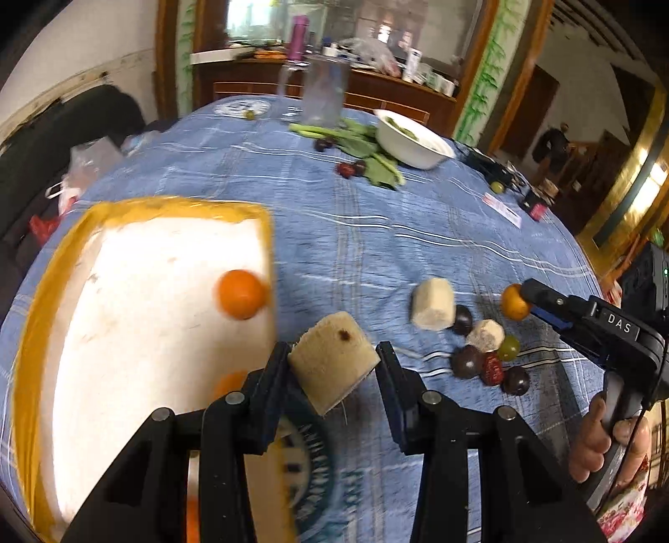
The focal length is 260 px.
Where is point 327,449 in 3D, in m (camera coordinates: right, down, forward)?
(-0.004, 0.105, 0.136)

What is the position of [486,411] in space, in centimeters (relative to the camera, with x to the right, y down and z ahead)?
(12.4, 10.5, 16.3)

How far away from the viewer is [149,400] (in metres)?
0.126

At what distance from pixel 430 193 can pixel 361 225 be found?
0.153 meters

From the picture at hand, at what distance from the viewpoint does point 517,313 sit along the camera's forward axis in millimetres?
182

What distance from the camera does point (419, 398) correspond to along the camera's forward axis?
76mm

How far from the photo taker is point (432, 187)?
0.356 metres

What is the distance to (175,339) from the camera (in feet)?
0.517

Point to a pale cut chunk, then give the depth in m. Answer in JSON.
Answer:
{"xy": [434, 304], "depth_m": 0.184}

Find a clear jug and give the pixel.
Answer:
[324,94]

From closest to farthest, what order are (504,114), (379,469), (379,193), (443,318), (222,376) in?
(379,469)
(222,376)
(443,318)
(379,193)
(504,114)

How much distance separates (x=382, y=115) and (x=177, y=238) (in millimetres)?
370

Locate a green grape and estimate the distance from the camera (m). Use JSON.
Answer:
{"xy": [509, 348], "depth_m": 0.185}

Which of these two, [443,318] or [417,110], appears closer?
[443,318]

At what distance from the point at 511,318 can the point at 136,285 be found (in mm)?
329

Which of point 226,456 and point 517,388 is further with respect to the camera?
point 517,388

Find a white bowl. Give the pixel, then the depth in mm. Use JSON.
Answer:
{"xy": [412, 144], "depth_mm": 332}

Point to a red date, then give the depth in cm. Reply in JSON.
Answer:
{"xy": [491, 368], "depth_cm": 17.2}

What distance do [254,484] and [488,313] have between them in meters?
0.251

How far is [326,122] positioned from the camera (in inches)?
15.73

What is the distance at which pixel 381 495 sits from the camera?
117 mm

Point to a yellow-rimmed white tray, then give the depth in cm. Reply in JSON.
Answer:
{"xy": [176, 209], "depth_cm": 19.3}

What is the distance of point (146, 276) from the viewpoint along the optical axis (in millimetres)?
179
